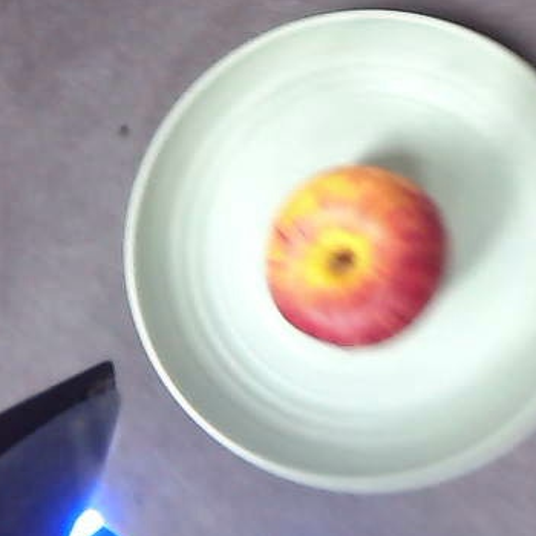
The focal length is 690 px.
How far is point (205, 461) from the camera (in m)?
0.32
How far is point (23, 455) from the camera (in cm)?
9.2
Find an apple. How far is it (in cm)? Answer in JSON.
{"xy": [356, 256], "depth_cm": 24.4}
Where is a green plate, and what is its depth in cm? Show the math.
Pixel: (216, 144)
Endpoints: (370, 11), (370, 492)
Span in pixels = 492 − 11 = 481 px
True span ≈ 20.1 cm
Depth = focal length × true span / span in pixels = 690 × 20.1 / 481 = 28.8 cm
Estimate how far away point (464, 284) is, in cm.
30.9
